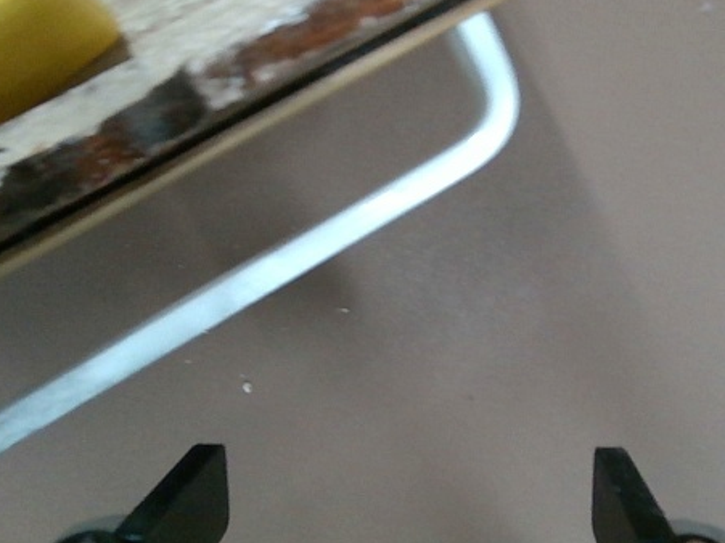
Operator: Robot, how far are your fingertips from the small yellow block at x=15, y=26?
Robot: It measures 5.2 in.
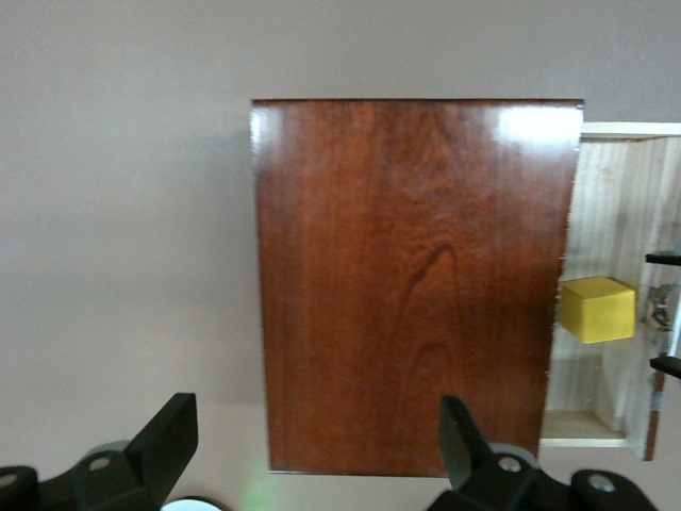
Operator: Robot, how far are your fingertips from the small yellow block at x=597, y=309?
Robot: It measures 13.3 in.
